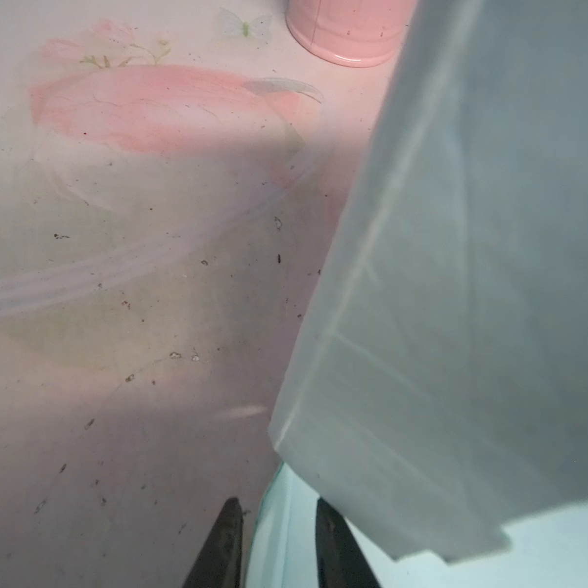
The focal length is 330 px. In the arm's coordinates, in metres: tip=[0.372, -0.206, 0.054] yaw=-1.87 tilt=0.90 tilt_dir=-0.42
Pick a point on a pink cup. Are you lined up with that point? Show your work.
Pink cup: pixel (349, 31)
Where the gripper would land, going straight down: (256, 503)
Gap right in the picture ≈ 0.059 m
Gap up in the picture ≈ 0.279 m
Picture right, in the arm's axes = (cos(yaw), sin(yaw)) = (cos(-1.87), sin(-1.87)) = (-0.295, -0.956)
Picture up, in the arm's axes = (-sin(yaw), cos(yaw)) = (0.956, -0.295)
Move = gap right * picture right + gap up * picture up = 0.059 * (-0.295, -0.956) + 0.279 * (0.956, -0.295) = (0.249, -0.139) m
New position = tip + move = (0.372, -0.206) + (0.249, -0.139) = (0.621, -0.345) m
Length of the move = sqrt(0.249^2 + (-0.139)^2) = 0.285 m
Lined up (within 0.02 m)? 0.285 >= 0.02, so no
